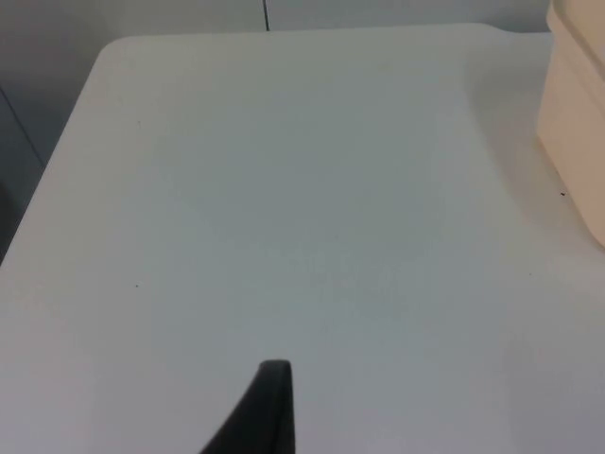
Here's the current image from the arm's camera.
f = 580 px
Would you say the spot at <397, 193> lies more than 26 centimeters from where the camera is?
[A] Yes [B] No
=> A
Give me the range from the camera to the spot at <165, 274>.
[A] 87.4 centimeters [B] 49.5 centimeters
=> B
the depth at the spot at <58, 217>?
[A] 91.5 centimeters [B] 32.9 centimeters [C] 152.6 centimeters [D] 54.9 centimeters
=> D
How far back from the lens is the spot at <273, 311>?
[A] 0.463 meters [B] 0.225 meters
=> A
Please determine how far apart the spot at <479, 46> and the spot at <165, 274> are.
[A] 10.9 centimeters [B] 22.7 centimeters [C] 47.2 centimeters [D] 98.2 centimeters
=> C
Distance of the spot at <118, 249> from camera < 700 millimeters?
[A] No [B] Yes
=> B
